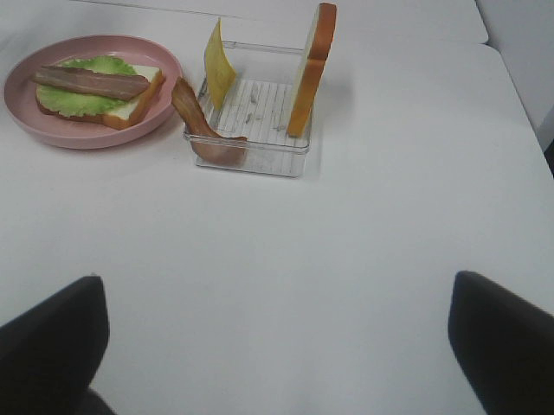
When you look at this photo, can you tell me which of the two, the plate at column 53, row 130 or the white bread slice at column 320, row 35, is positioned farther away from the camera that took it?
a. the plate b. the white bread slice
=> a. the plate
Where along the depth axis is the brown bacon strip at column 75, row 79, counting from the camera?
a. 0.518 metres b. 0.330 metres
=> a. 0.518 metres
